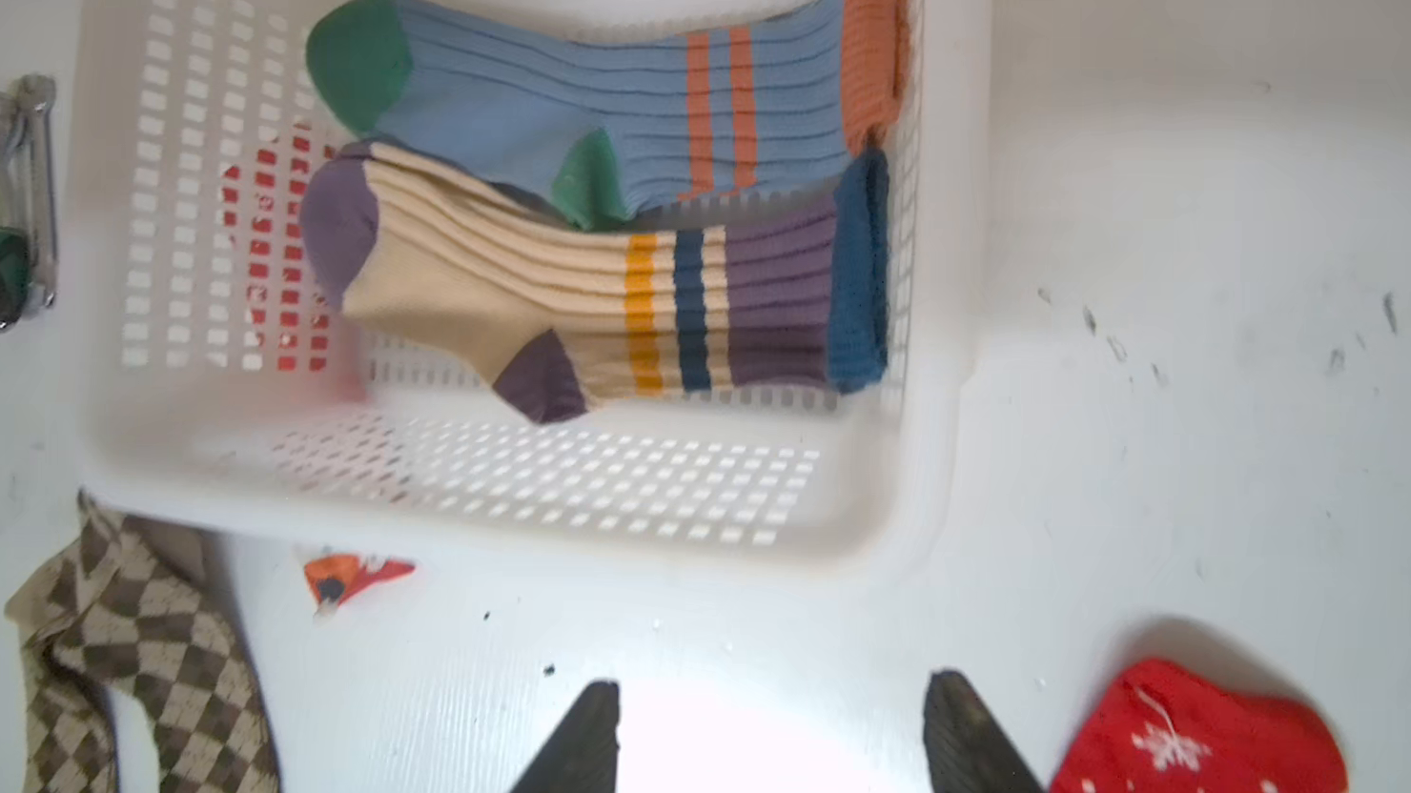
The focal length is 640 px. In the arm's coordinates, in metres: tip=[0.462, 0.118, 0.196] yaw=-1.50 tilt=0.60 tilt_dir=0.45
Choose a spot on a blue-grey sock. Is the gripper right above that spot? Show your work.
Blue-grey sock: pixel (582, 99)
Spot straight below the gripper: (824, 591)
Gap right in the picture ~ -0.120 m
Gap up in the picture ~ 0.178 m
Picture right, in the arm's axes = (cos(yaw), sin(yaw)) = (cos(-1.50), sin(-1.50)) = (0.071, -0.997)
Picture up, in the arm's axes = (-sin(yaw), cos(yaw)) = (0.997, 0.071)
Move = gap right * picture right + gap up * picture up = -0.120 * (0.071, -0.997) + 0.178 * (0.997, 0.071) = (0.169, 0.132) m
Target = tip + move = (0.462, 0.118) + (0.169, 0.132) = (0.631, 0.250) m
Distance to move = sqrt(0.169**2 + 0.132**2) = 0.214 m
Lined up (within 0.02 m)? 0.214 >= 0.02, so no
